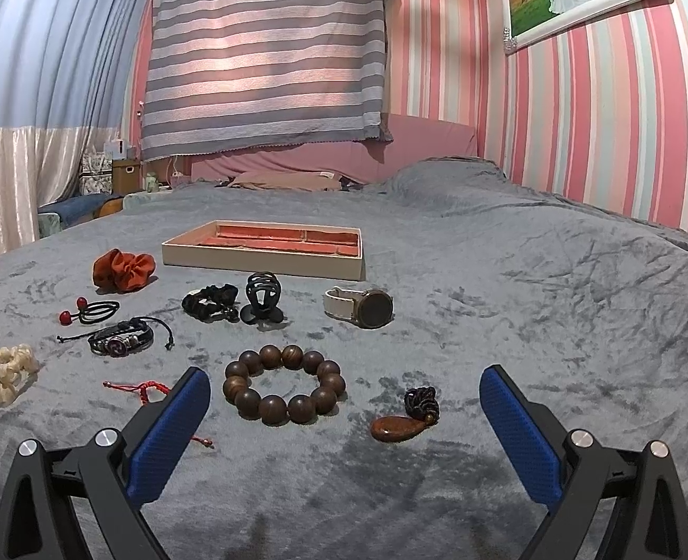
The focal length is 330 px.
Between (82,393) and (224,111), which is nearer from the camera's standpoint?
(82,393)

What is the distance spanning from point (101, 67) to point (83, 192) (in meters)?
0.939

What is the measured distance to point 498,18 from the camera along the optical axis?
1.490m

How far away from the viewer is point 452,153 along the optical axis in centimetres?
205.7

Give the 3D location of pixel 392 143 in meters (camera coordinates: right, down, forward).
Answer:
(0.324, -0.907, 2.032)

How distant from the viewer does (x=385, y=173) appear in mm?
2066

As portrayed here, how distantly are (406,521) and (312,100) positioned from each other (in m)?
2.197

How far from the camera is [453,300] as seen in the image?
1.390ft

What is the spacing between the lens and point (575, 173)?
112.7 centimetres

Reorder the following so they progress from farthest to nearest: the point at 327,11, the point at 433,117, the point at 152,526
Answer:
1. the point at 433,117
2. the point at 327,11
3. the point at 152,526

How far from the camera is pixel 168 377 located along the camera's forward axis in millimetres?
231

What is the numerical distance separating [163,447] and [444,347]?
29.6 cm

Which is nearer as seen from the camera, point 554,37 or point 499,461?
point 499,461

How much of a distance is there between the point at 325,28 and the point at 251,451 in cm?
233.9

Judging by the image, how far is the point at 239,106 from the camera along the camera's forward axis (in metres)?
1.873

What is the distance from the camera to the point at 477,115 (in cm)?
204.3

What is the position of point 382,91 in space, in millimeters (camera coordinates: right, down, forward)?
(243, -1181, 1800)

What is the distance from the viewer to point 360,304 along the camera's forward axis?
13.66 inches

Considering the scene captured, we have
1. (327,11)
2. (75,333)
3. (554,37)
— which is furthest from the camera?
(327,11)

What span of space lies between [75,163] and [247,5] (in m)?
1.621

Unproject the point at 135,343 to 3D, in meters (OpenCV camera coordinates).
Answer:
(-0.190, 0.058, 0.250)

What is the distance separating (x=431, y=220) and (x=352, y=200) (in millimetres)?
544

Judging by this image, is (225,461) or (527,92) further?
(527,92)
